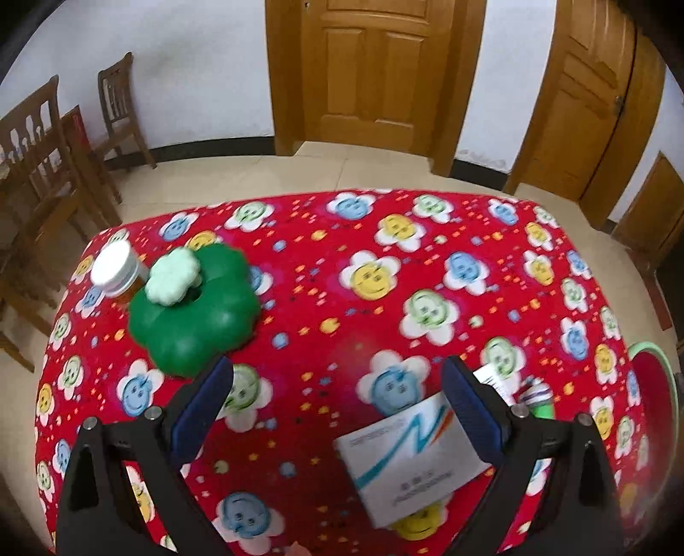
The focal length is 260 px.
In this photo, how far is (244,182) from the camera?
1223mm

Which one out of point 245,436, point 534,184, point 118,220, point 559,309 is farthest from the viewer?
point 534,184

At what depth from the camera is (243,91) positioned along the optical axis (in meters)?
1.054

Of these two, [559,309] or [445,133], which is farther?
[445,133]

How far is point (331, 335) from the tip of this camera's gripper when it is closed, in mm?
20

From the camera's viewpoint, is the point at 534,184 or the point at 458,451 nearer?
the point at 458,451

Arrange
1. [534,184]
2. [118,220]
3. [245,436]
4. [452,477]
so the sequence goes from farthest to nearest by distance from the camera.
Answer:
[534,184] → [118,220] → [245,436] → [452,477]

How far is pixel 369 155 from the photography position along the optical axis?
138.6cm

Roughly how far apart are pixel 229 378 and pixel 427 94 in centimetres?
153.5

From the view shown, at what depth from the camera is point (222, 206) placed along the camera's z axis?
0.219 metres

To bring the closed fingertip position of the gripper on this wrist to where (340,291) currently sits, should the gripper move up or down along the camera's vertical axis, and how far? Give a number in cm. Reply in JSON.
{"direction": "up", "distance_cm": 2.9}

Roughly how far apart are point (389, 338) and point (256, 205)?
0.158 m

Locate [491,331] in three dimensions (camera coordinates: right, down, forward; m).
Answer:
(0.101, 0.032, 0.151)

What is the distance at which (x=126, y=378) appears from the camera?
124 mm

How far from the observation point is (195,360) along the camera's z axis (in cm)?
12.4

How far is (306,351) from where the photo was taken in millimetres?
144

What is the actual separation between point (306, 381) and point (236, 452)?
5.6cm

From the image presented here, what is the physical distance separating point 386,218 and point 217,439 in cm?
19.4

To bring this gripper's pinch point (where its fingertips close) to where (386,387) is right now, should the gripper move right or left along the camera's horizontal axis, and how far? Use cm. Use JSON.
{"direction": "right", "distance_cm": 2.5}

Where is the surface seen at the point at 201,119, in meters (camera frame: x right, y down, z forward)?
(-0.822, -0.974, 1.193)

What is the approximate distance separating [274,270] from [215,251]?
0.043m

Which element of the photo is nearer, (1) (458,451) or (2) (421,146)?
(1) (458,451)

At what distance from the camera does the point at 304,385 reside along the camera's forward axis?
13.2 cm

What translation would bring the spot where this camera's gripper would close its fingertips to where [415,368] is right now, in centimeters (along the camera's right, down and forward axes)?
(4.3, 1.3, 0.6)

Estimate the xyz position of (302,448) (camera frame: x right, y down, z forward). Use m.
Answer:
(-0.019, 0.083, 0.113)

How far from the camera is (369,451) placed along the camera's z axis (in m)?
0.095

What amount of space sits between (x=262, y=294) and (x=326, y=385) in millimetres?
71
